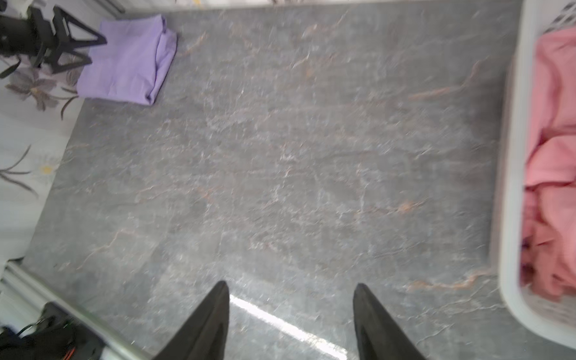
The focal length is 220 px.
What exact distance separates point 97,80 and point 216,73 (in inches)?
15.40

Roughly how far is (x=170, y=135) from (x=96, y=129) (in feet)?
0.901

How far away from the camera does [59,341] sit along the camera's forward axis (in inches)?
17.92

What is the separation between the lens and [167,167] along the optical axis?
0.487m

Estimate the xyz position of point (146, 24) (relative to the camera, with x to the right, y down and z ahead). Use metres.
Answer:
(-0.390, -0.399, 0.586)

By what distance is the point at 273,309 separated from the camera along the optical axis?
1.199ft

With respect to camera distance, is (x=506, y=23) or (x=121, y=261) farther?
(x=121, y=261)

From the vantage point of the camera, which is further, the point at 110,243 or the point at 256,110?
the point at 110,243

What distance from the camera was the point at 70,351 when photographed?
46.8 centimetres

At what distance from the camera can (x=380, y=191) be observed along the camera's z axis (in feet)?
1.124

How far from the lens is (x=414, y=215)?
323 millimetres

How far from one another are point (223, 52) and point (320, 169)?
351 millimetres

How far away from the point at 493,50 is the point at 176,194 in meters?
0.605

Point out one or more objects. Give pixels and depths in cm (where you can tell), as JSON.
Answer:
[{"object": "crumpled salmon-pink garment", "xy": [565, 151]}, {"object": "white plastic basket", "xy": [514, 185], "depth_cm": 20.6}]

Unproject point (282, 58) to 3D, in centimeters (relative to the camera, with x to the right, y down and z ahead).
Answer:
(-1.1, -23.3, 44.0)

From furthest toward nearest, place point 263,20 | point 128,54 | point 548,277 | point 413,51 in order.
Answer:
point 128,54 > point 263,20 > point 413,51 > point 548,277

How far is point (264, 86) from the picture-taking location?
44.2cm

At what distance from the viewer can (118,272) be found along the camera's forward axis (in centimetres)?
48.6
